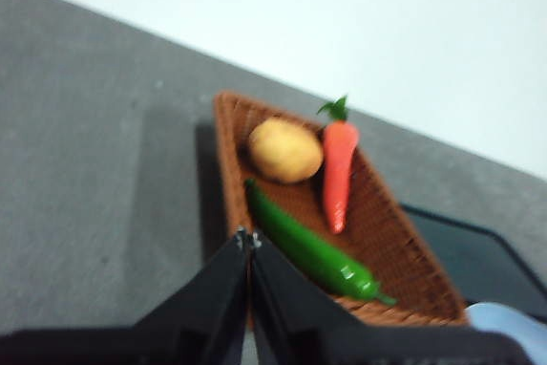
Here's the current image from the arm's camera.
### Determine whether the wicker basket @ x=380, y=237 is down or up from the potato in the image.
down

### The wicker basket @ x=380, y=237 stays where it is. Does the potato need to be moved left or right to reach it?
right

### Straight-line check: does the pepper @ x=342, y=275 lie more than 11cm from the fingertips? Write 1 for yes and 0 for no.
1

### With the carrot held fixed, is a leftward move what the gripper needs to line up with it? Write 1 for yes and 0 for no.
0

### Does 58cm of forward motion undershoot the wicker basket @ x=380, y=237, in terms of where the gripper's fingertips end up? Write 1 for yes and 0 for no.
0

### Down or up in the picture: which way must the carrot go to end up at the wicker basket @ x=380, y=237?
down

